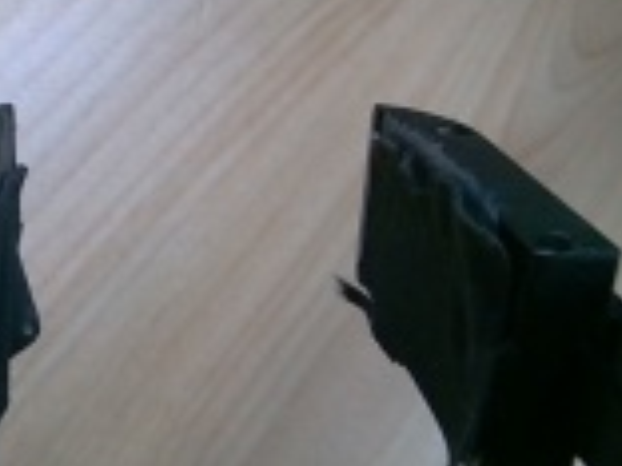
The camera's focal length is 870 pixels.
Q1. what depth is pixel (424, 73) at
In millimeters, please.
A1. About 228 millimeters from the camera.

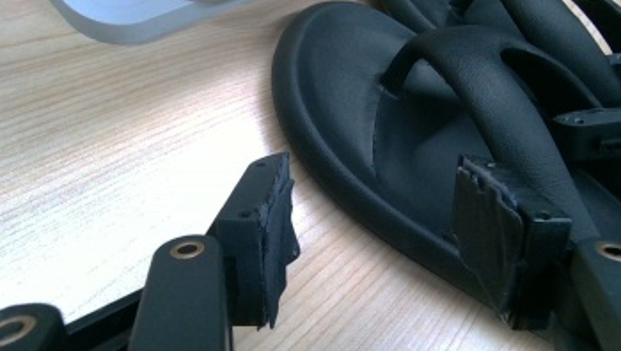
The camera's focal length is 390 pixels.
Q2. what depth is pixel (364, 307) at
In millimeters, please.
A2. About 161 millimeters from the camera.

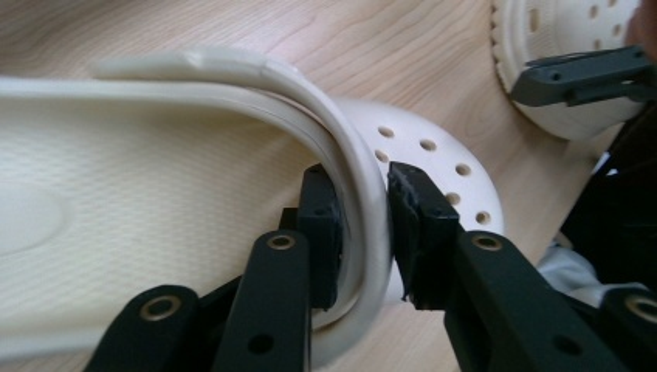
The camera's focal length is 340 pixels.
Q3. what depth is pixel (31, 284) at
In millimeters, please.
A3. About 121 millimeters from the camera.

